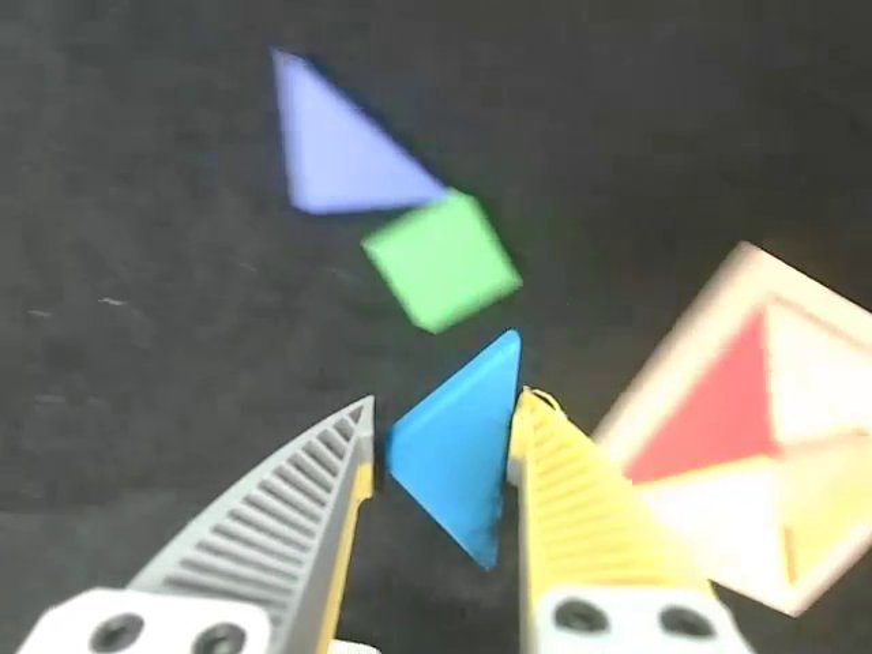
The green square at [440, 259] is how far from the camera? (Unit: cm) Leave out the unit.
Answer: 20.8
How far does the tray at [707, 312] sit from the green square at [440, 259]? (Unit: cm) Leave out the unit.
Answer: 9.5
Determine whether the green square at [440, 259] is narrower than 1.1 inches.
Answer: nope
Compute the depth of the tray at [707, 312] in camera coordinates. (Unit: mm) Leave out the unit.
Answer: 217
